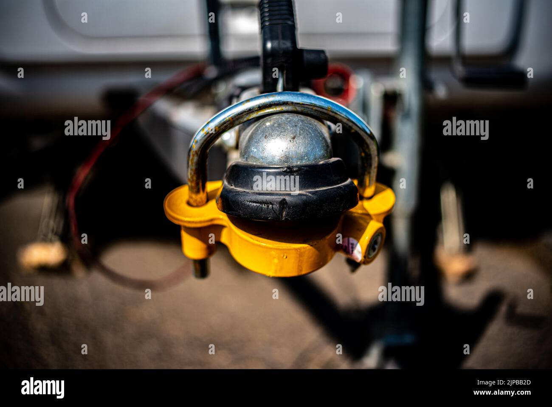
Q1. What is the true length of the shiny metal ball, not its size in pixels in cm?
A1. Probably 5.8 cm.

Q2. Tell me how far into the scene the shiny metal ball sits, measured from the camera. (in cm)
A2. Depth: 36.6 cm.

Q3. Let me know the length of the black rubber coupling cover. (in cm)
A3. 8.6 cm.

